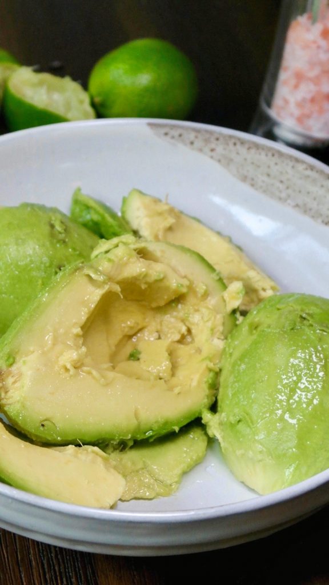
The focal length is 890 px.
the lime at (144, 80) aperture needed:
58mm.
less depth (the lime at (144, 80) vs the sliced avocado piece at (198, 240)):
The sliced avocado piece.
distance from the sliced avocado piece at (198, 240) to the lime at (144, 80):
119mm.
